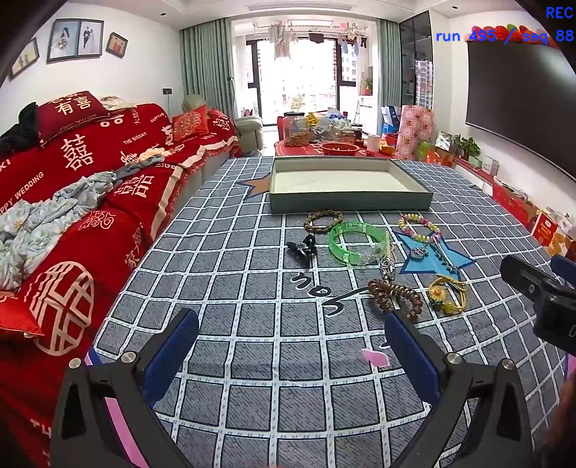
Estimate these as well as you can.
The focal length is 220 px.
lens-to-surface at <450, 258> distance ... 24.8 cm
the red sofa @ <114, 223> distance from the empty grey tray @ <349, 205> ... 81.9 cm
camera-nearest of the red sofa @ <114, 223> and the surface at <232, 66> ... The red sofa @ <114, 223>
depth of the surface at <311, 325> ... 19.1 cm
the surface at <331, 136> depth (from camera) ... 127.7 cm
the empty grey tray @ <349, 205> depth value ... 34.6 cm
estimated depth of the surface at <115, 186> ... 86.9 cm
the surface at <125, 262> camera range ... 66.9 cm
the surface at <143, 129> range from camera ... 144.8 cm
